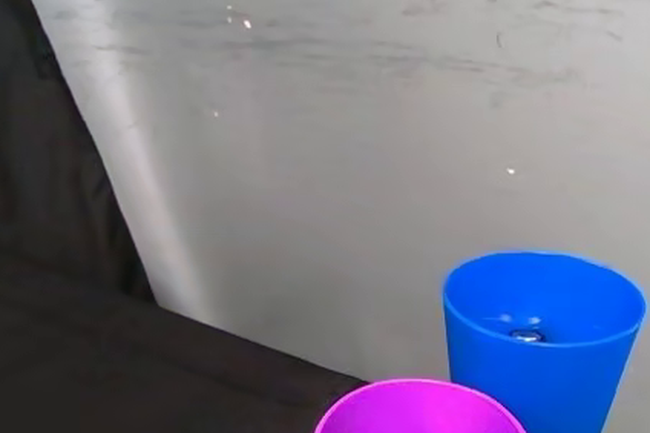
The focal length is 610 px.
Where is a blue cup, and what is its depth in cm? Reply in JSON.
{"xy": [518, 306], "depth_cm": 22.0}
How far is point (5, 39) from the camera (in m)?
0.731
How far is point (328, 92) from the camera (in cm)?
68.2
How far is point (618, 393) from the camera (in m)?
0.687
